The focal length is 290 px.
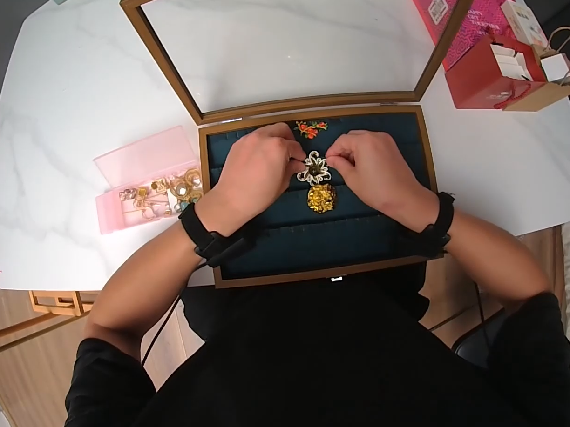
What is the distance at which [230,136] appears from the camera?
42.0cm

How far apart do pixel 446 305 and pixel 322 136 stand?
108.2 centimetres

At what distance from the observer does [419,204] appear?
307 mm

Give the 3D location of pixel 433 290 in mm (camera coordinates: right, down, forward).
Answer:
(650, 332, 1094)

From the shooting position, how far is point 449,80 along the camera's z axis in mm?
418

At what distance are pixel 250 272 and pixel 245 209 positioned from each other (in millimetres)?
126

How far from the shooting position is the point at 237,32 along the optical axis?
0.426m

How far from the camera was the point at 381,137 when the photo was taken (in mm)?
325

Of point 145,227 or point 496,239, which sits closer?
point 496,239

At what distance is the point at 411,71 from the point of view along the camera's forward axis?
0.428 metres

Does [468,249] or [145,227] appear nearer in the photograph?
[468,249]

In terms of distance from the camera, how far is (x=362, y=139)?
1.071 ft

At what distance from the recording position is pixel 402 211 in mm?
317

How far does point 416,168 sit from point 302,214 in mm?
197

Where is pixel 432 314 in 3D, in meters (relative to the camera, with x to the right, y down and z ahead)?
(0.638, 0.432, 1.064)

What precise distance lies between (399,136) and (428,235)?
0.523ft

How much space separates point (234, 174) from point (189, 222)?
0.248ft

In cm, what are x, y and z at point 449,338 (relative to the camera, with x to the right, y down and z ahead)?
(73.2, 55.4, 103.0)

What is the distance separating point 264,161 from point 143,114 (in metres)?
0.289

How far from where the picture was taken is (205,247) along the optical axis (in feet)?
1.037

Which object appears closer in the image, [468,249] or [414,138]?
[468,249]
